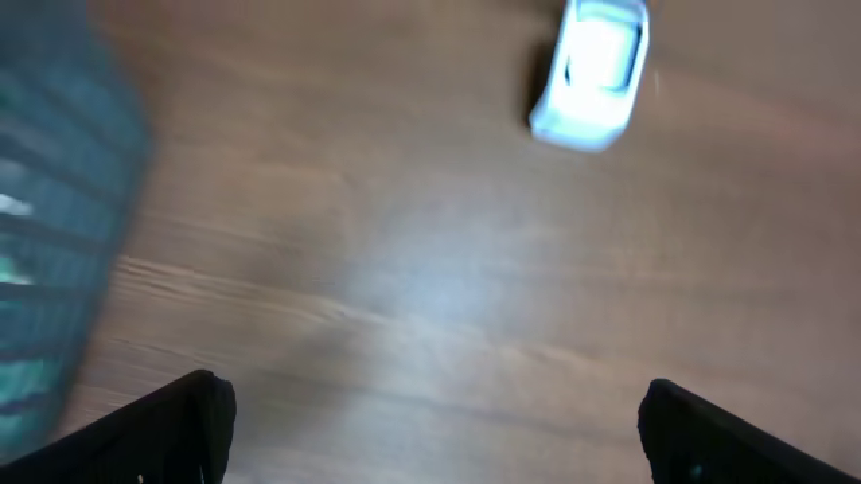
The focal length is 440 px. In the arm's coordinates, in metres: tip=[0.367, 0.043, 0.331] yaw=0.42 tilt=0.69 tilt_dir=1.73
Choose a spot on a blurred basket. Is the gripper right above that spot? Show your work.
Blurred basket: at (61, 217)
Where the gripper would land: (355, 347)
Offset right in the picture: about -0.195 m
Offset up in the picture: about 0.083 m
Picture right, in the arm's axes = (cos(yaw), sin(yaw)) = (cos(0.42), sin(0.42)) = (0.913, 0.408)
Picture up, in the arm's axes = (-sin(yaw), cos(yaw)) = (-0.408, 0.913)
Move = offset right * picture right + offset up * picture up = -0.195 * (0.913, 0.408) + 0.083 * (-0.408, 0.913) = (-0.212, -0.004) m
Target = tip + move = (0.367, 0.043) + (-0.212, -0.004) = (0.155, 0.039) m
Distance to move = sqrt((-0.212)^2 + (-0.004)^2) = 0.212 m
Lined up (within 0.02 m)? 0.212 >= 0.02, so no
